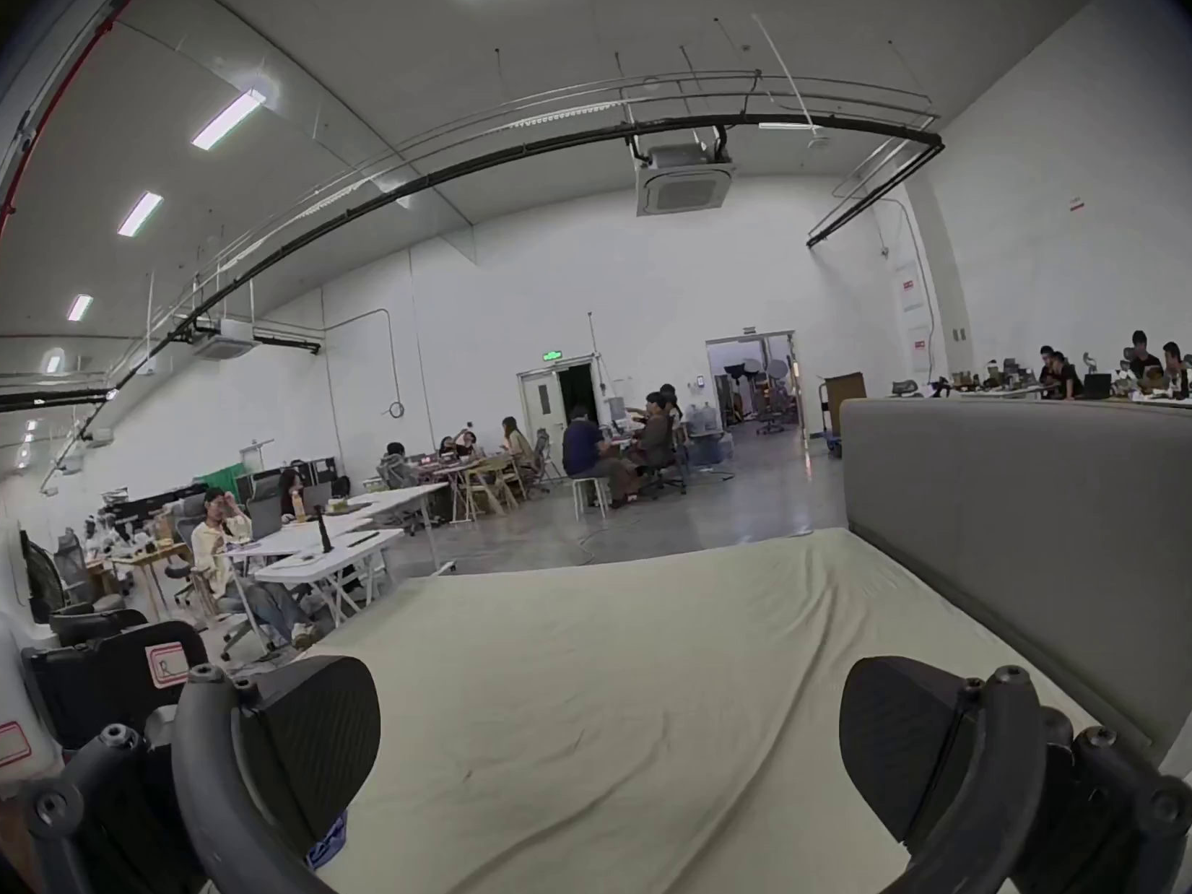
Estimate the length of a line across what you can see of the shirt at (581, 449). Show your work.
Actual size: about 55.6 cm
Edges: (581, 419), (581, 471)
Apparent size = 471 - 419 = 52 px
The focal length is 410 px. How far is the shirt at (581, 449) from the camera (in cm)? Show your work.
Depth = focal length * actual size / apparent size = 410 * 55.6 / 52 = 438.4 cm
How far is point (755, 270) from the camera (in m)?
6.741
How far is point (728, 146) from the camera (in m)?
5.275
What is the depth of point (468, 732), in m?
0.715
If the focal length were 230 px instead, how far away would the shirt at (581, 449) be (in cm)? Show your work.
Depth = focal length * actual size / apparent size = 230 * 55.6 / 52 = 245.9 cm
